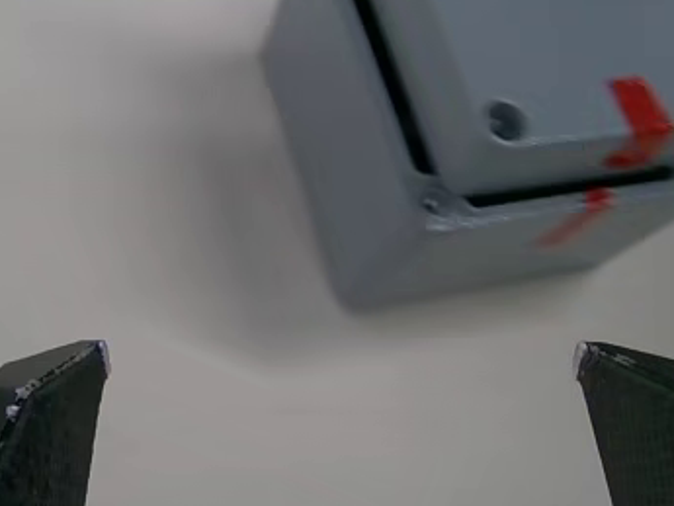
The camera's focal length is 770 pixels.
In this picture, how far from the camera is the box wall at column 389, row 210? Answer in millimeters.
Roughly 142 millimeters
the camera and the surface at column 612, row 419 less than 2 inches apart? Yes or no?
No
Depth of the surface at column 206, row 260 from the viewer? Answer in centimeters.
Roughly 15.9 centimeters
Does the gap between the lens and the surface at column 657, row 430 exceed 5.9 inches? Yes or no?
No
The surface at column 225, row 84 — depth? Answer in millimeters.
Roughly 179 millimeters
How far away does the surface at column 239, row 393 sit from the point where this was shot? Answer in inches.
Roughly 5.9 inches
